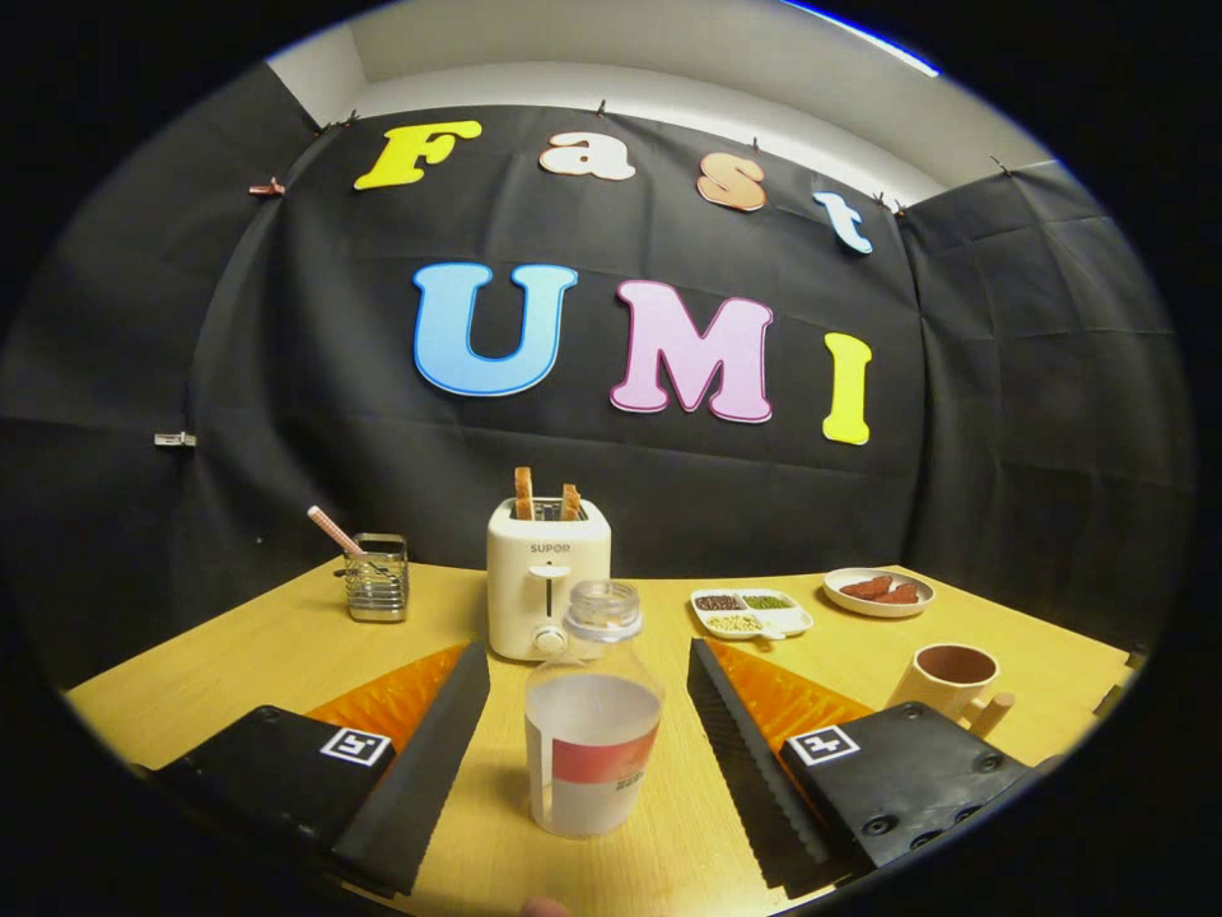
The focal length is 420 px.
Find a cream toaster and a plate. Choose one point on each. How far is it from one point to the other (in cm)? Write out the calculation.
Cream toaster: at (544, 552), depth ≈ 35.5 cm
Plate: at (856, 575), depth ≈ 61.3 cm
Difference across the image ≈ 50.9 cm
Depth difference = 61.3 - 35.5 = 25.8 cm
Total distance = √(difference across the image² + depth difference²) = √(50.9² + 25.8²) = 57.1 cm
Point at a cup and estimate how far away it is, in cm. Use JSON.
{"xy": [374, 568], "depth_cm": 40.0}
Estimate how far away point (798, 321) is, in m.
0.81
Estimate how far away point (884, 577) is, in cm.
57.2
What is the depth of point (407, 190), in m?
0.62
